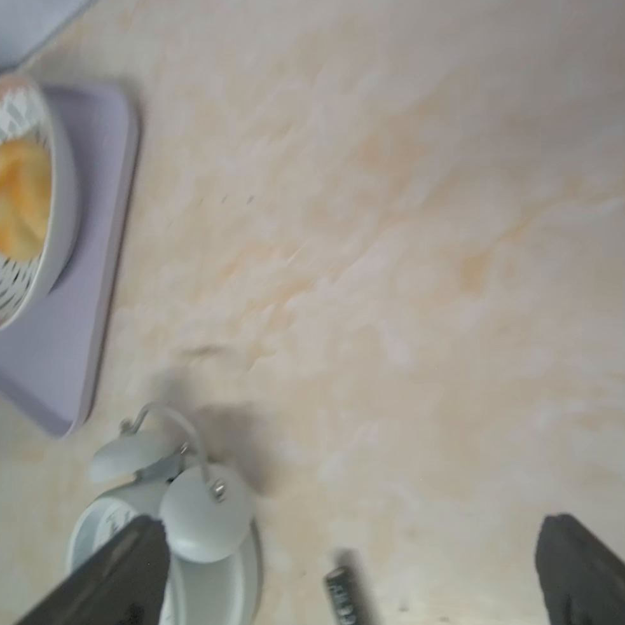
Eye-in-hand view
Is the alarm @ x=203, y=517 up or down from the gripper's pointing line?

Down

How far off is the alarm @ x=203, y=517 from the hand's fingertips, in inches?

6.1 inches

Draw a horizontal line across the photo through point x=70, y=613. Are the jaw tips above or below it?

Above

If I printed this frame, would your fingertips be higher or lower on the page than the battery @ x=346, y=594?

Higher

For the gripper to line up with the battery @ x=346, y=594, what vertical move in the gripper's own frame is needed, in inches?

Down by 5.5 inches

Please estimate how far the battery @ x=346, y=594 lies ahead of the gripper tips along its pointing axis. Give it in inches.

2.4 inches

